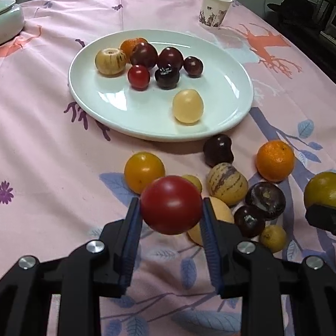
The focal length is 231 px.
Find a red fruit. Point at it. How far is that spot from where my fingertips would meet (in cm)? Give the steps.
Where the fingertips would meet: pixel (168, 204), depth ~ 13.1 cm
Red fruit: pixel (170, 205), depth ~ 10.3 cm
Ahead = object depth - fingertip depth = 10.3 - 13.1 = -2.8 cm
Right of the fingertips ~ 0.1 cm
Down from the fingertips ~ -0.7 cm
Distance = sqrt(ahead**2 + right**2 + down**2) = sqrt((-2.8)**2 + 0.1**2 + (-0.7)**2) = 2.9 cm
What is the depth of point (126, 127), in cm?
22.4
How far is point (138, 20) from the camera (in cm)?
47.2
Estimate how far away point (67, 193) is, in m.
0.205
